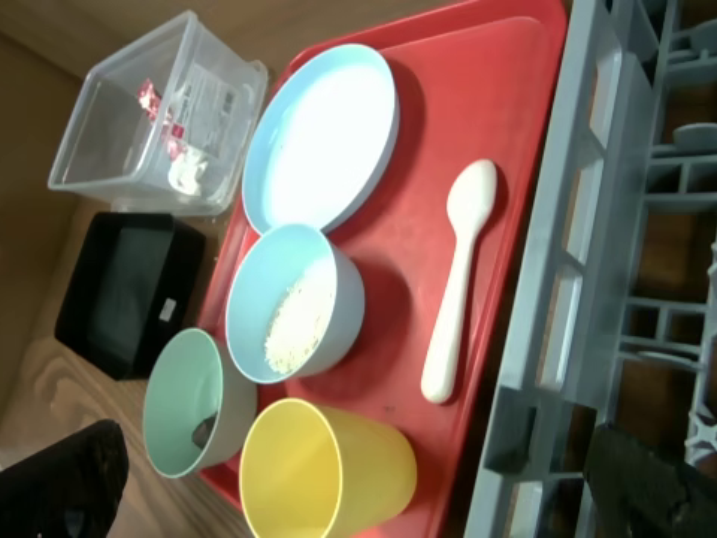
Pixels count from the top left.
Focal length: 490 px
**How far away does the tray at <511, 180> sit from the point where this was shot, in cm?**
30.3 cm

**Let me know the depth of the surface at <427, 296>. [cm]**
32.0 cm

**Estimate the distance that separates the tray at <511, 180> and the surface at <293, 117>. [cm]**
25.5 cm

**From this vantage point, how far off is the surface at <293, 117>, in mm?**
478 mm

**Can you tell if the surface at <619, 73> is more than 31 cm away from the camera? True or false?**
false

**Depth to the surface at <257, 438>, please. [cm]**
27.5 cm

